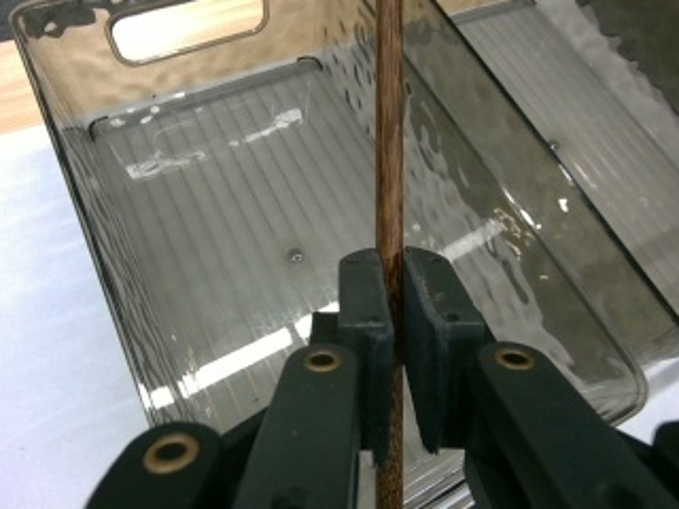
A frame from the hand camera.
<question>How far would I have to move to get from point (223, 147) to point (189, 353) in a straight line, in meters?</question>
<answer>About 0.120 meters.</answer>
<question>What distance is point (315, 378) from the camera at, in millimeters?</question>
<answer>About 67 millimeters.</answer>
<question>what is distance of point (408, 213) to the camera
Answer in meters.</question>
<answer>About 0.263 meters.</answer>
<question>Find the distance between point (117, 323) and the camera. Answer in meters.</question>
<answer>About 0.151 meters.</answer>
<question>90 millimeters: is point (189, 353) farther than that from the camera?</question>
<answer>Yep.</answer>
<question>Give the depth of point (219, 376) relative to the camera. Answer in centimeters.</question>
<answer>About 21.7 centimeters.</answer>
